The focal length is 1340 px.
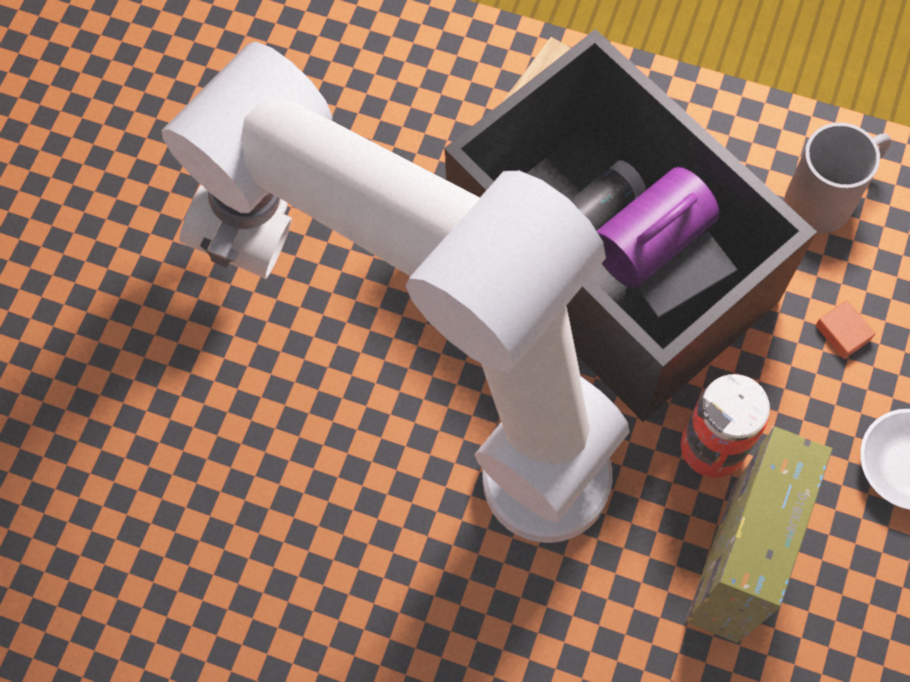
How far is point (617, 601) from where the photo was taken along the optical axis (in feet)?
4.26

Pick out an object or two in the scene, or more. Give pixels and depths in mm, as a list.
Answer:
- mug (837,164): 1428 mm
- jar (725,425): 1216 mm

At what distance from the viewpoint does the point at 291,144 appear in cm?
103.9

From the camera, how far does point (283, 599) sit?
1.31 m

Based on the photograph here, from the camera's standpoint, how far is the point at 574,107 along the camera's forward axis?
4.648 ft

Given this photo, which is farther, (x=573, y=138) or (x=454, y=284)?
(x=573, y=138)

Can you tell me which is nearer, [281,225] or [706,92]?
[281,225]

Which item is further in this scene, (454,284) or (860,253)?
(860,253)

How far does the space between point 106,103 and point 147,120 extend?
5.3cm

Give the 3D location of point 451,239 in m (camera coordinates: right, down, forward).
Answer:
(-0.003, -0.070, 0.922)

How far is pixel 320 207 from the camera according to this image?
3.347ft

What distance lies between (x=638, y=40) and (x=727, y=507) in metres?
1.45

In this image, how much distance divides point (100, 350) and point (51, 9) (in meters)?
0.44

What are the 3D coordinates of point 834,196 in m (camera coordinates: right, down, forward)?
(0.384, -0.146, 1.353)

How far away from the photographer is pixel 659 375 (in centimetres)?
122.7

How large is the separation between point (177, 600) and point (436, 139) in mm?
568

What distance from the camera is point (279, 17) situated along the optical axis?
154.7 cm

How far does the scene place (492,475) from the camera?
4.045ft
